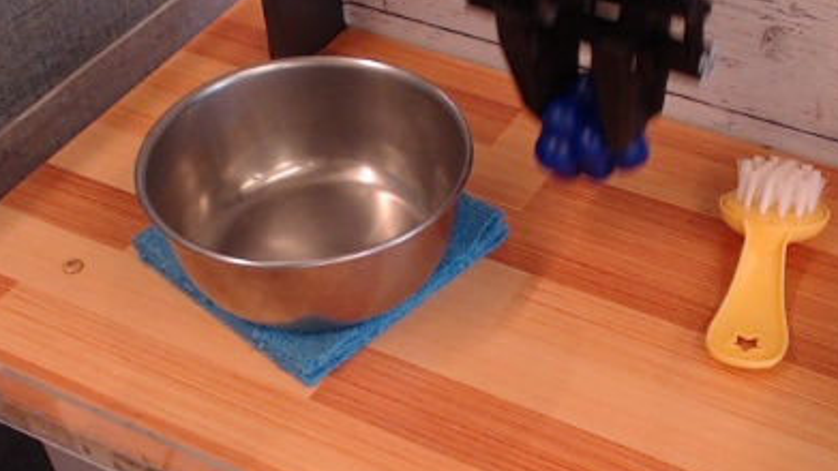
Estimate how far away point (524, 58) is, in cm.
46.9
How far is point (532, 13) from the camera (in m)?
0.460
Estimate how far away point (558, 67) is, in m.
0.486
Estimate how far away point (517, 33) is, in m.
0.461
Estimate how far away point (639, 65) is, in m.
0.441
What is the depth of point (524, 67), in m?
0.472
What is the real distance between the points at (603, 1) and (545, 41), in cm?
4.8
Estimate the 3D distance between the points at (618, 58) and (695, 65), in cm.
2.6
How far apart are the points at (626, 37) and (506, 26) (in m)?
0.050
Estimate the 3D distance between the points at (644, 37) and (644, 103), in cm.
4.0
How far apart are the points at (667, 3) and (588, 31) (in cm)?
3.9
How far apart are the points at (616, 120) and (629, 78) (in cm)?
2.3
